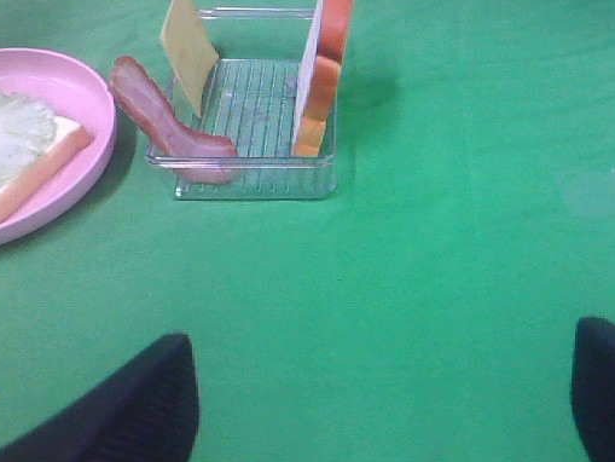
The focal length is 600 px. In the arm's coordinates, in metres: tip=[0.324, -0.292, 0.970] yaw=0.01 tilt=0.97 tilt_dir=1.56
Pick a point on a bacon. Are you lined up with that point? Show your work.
Bacon: pixel (140, 98)
Where the gripper would land if lowered straight down: below the image
Gap right in the image ≈ -0.152 m
Gap up in the image ≈ 0.266 m
Image right, in the arm's axes = (cos(yaw), sin(yaw)) = (cos(0.01), sin(0.01)) = (1.000, 0.010)
Image up, in the arm's axes = (-sin(yaw), cos(yaw)) = (-0.010, 1.000)
Move = gap right × image right + gap up × image up = -0.152 × (1.000, 0.010) + 0.266 × (-0.010, 1.000) = (-0.155, 0.264) m
Goal = tip + move = (0.324, -0.292) + (-0.155, 0.264) = (0.169, -0.028) m
Distance to move = √((-0.155)² + 0.264²) = 0.306 m
Lined up (within 0.02 m)? 0.306 ≥ 0.02, so no
